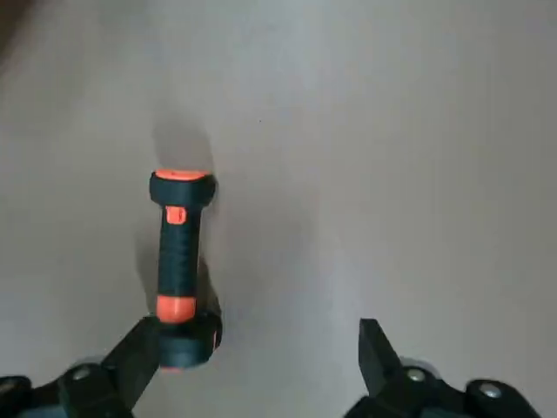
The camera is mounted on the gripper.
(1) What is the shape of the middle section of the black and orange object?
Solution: It is a long, narrow cylinder.
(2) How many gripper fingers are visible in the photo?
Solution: There are two gripper fingers.
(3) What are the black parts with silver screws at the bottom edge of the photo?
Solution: They are the fingers of a gripper.
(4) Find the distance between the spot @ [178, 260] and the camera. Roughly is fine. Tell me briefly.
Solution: 11 inches from the camera.
